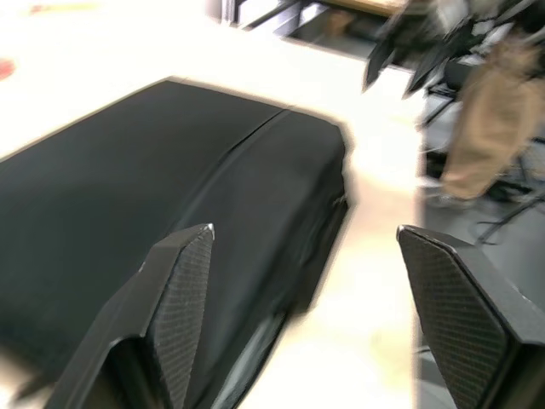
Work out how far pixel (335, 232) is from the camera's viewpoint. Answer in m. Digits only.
0.303
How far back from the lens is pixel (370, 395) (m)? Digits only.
0.223
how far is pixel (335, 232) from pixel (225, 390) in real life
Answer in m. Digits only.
0.157
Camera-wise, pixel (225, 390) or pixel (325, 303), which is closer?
pixel (225, 390)
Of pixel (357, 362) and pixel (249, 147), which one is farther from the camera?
pixel (249, 147)
